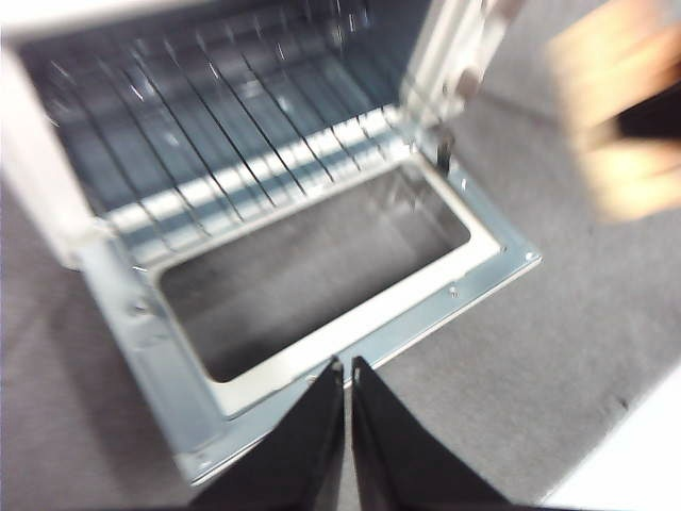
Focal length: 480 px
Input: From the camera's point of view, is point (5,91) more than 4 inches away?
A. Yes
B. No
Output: A. Yes
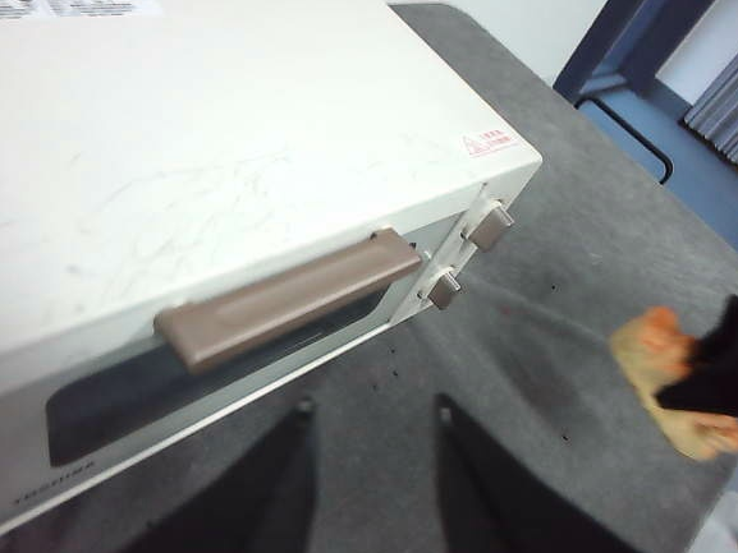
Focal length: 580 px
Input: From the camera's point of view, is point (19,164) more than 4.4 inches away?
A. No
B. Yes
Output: B. Yes
